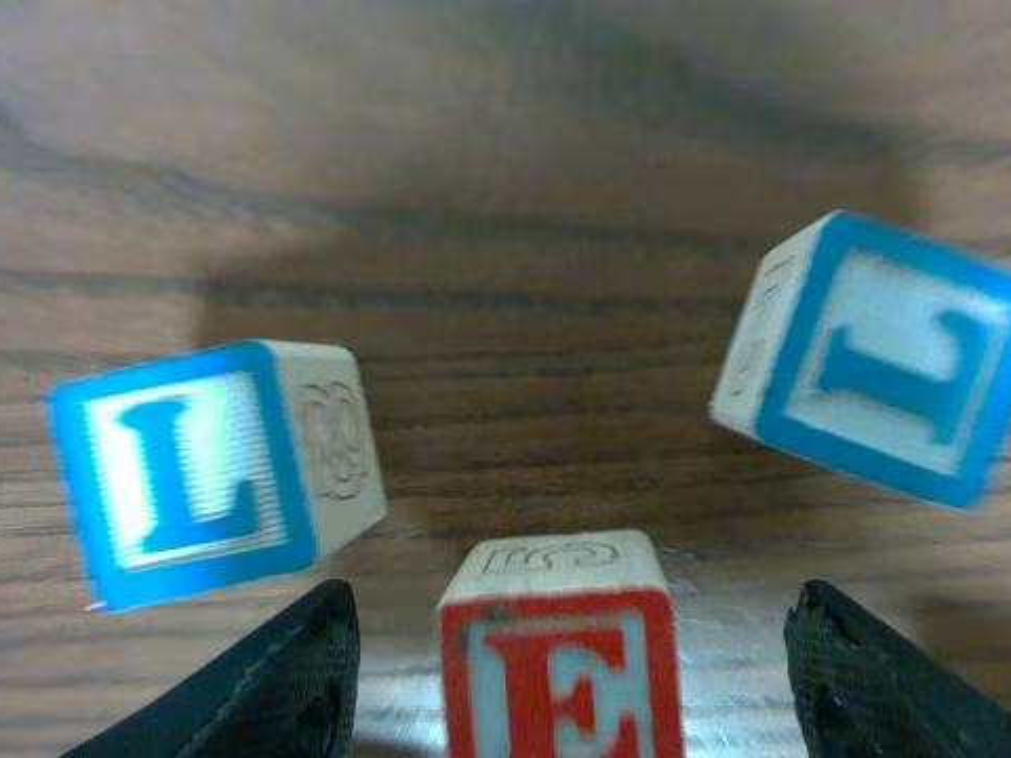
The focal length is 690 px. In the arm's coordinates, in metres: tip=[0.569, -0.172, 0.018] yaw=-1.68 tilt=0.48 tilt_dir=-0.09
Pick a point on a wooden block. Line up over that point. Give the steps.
Wooden block: at (554, 613)
Where the gripper would land: (560, 622)
Gap right in the picture ~ -0.001 m
Gap up in the picture ~ 0.005 m
Picture right, in the arm's axes = (cos(yaw), sin(yaw)) = (cos(-1.68), sin(-1.68)) = (-0.109, -0.994)
Picture up, in the arm's axes = (-sin(yaw), cos(yaw)) = (0.994, -0.109)
Move = gap right * picture right + gap up * picture up = -0.001 * (-0.109, -0.994) + 0.005 * (0.994, -0.109) = (0.005, 0.000) m
New position = tip + move = (0.569, -0.172) + (0.005, 0.000) = (0.574, -0.172) m
Distance to move = sqrt(0.005**2 + 0.000**2) = 0.005 m
Lined up already (within 0.02 m)? 0.005 < 0.02, so yes
